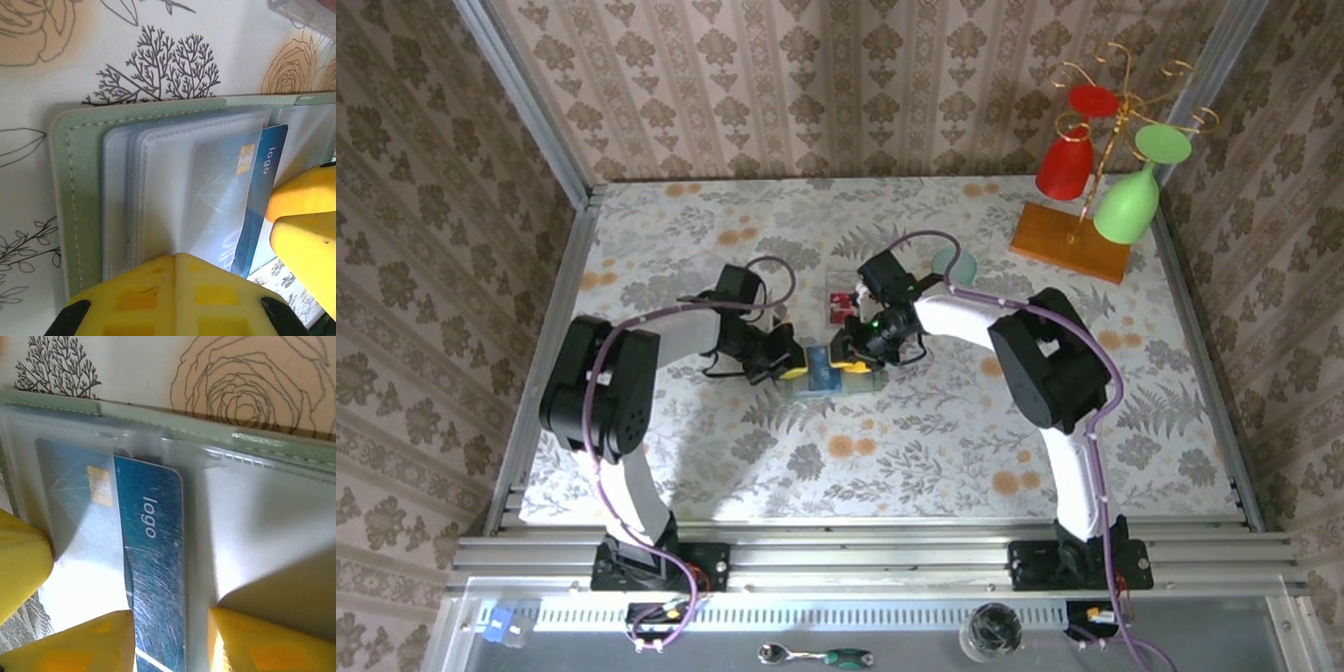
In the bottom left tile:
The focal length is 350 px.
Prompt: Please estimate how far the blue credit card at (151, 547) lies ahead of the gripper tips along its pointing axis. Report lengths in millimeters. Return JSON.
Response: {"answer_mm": 10}

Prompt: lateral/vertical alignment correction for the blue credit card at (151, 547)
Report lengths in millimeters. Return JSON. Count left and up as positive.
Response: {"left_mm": 5, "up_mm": 18}

